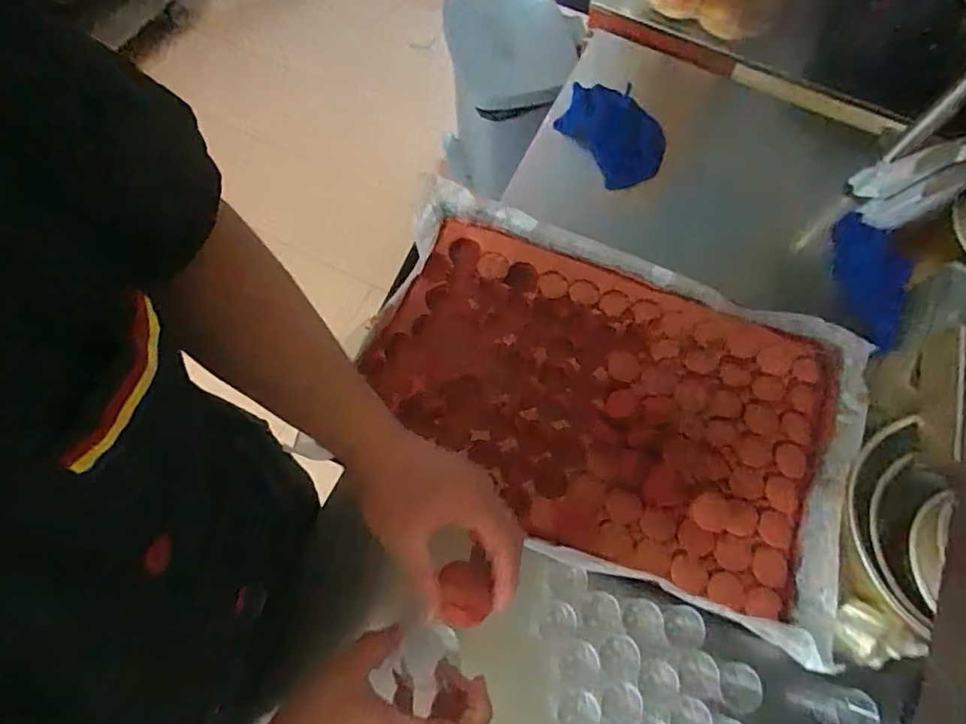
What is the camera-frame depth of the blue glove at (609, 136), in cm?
90.8
